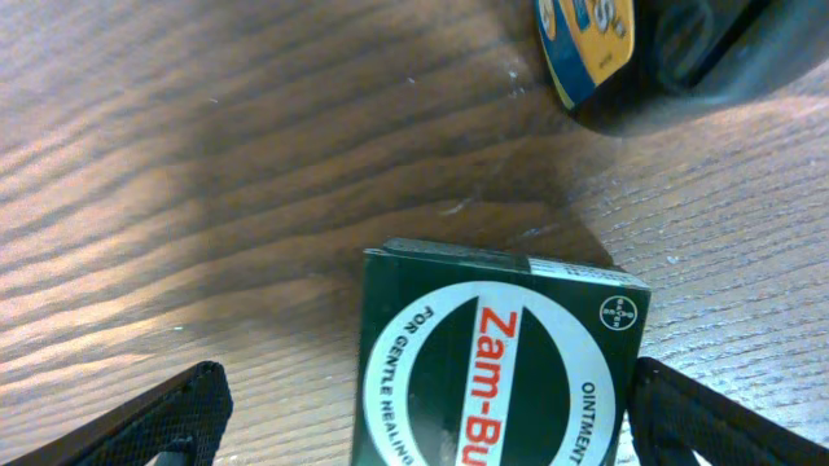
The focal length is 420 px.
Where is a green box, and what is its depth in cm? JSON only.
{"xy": [501, 338], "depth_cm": 9.2}
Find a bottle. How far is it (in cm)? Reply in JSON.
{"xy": [657, 62], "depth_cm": 6.0}
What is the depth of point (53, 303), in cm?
14.4
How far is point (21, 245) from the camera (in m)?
0.14
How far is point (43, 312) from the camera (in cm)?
14.5
